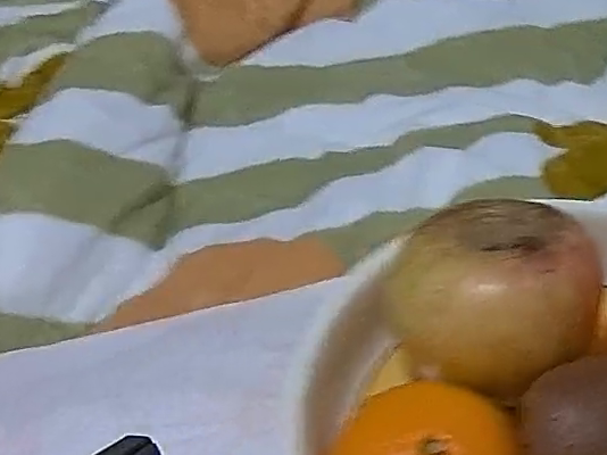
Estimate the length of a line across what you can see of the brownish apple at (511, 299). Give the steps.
Actual size ≈ 7.0 cm
Opposite edges: (393, 258), (596, 329)
Size in the image = √((596 − 393)² + (329 − 258)²) = 215 px
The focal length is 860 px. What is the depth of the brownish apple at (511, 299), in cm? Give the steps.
Depth = focal length × actual size / size in the image = 860 × 7.0 / 215 = 28.0 cm
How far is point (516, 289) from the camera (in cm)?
26.1
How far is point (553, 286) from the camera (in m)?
0.263
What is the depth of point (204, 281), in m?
0.538
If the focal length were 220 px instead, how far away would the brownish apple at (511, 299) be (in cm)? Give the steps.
Depth = focal length × actual size / size in the image = 220 × 7.0 / 215 = 7.2 cm
